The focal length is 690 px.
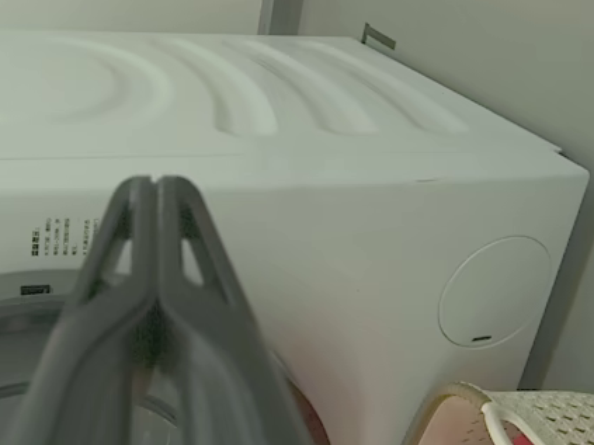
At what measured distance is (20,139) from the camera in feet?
1.64

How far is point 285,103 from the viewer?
2.110ft

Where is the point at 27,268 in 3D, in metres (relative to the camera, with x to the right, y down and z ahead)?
(-0.185, 0.033, 0.451)

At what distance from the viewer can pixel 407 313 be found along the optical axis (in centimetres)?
56.6

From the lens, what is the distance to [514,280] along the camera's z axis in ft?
1.92

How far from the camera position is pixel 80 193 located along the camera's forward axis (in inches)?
17.40

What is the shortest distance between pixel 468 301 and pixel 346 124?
175mm

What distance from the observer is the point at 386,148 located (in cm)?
57.3

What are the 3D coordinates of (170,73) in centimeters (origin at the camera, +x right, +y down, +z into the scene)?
(-12.9, -15.3, 69.1)

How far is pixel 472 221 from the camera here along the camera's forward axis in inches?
21.65

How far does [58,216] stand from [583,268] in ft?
1.49

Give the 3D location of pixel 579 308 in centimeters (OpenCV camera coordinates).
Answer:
(23.5, 7.2, 65.8)

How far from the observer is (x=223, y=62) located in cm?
73.9

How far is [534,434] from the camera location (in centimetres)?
51.6
